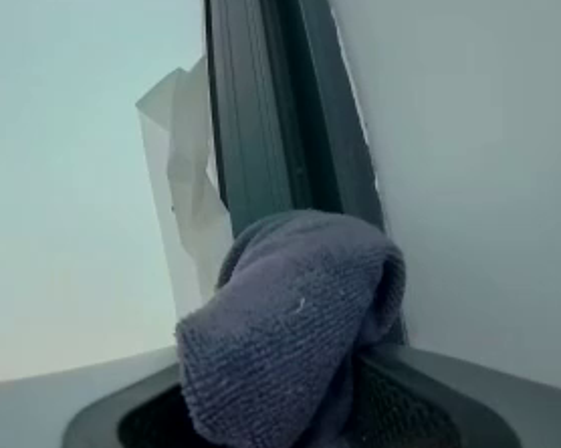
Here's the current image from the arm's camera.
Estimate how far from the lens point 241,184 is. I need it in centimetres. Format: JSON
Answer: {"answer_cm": 14.4}
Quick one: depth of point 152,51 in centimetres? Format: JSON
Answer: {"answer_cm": 29.7}
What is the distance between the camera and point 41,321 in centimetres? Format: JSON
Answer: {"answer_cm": 28.0}
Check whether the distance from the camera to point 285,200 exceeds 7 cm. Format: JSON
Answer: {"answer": true}
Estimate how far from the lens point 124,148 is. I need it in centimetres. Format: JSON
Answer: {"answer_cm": 29.3}
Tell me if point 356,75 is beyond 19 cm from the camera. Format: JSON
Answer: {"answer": false}
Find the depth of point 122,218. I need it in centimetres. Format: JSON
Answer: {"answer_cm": 29.3}
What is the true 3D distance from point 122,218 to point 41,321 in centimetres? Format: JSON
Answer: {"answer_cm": 14.8}
